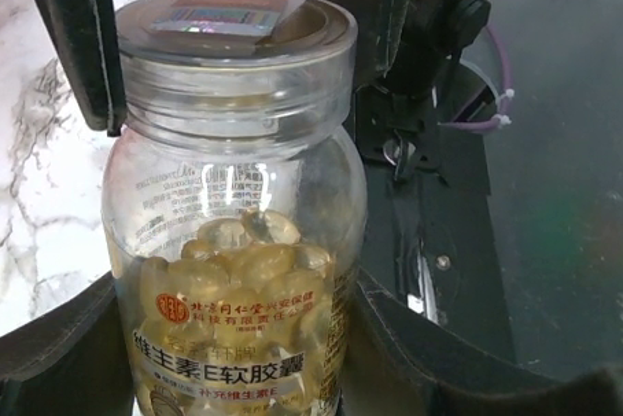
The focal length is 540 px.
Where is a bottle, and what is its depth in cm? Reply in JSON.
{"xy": [235, 192], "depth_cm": 7.9}
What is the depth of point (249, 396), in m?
0.098
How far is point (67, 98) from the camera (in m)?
0.419
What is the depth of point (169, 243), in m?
0.085
